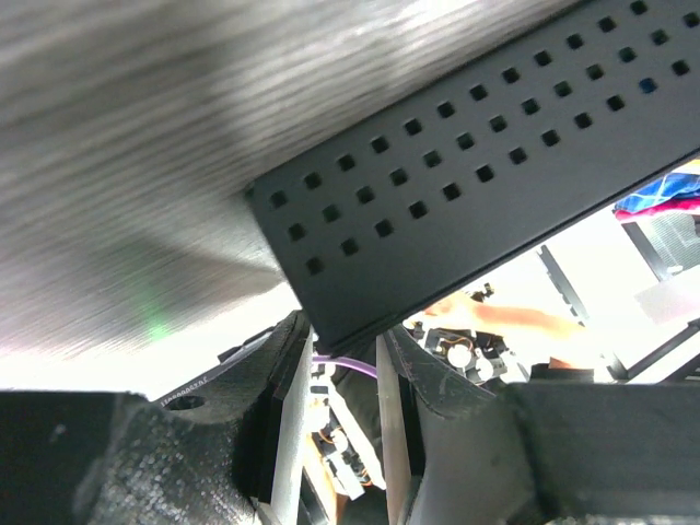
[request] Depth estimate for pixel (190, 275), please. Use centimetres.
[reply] 8.1 centimetres.
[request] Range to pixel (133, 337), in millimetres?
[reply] 102 millimetres.
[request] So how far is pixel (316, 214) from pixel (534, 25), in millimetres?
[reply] 40 millimetres.
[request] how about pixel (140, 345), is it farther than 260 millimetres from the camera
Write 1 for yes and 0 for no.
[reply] 0
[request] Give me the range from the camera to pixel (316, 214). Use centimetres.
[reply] 5.8 centimetres.
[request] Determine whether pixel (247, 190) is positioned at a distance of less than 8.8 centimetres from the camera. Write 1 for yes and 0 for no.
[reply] 1
